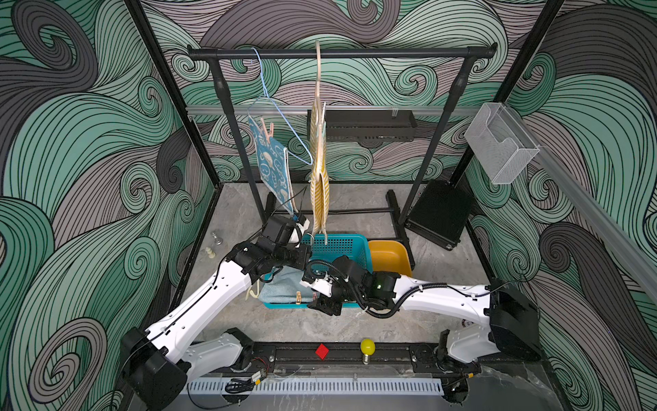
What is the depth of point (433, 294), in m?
0.50
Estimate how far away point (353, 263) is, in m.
0.58
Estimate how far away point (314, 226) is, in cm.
75.6
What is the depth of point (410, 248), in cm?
97.9
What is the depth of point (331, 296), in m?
0.66
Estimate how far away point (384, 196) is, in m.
1.18
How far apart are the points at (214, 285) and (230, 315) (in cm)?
44.0
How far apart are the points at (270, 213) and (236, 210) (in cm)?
17.3
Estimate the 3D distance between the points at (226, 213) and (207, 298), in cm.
71.9
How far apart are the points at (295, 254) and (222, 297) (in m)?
0.23
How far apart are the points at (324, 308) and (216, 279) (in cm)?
29.4
